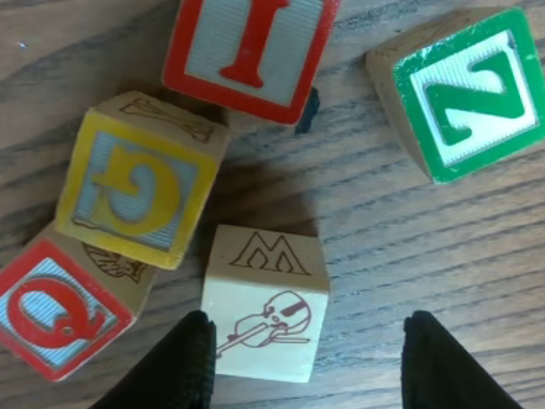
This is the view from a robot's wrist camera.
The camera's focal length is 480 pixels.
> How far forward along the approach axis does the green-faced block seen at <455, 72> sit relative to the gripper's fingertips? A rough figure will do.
3 cm
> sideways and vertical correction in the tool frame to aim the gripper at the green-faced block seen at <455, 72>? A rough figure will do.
right by 3 cm, then up by 5 cm
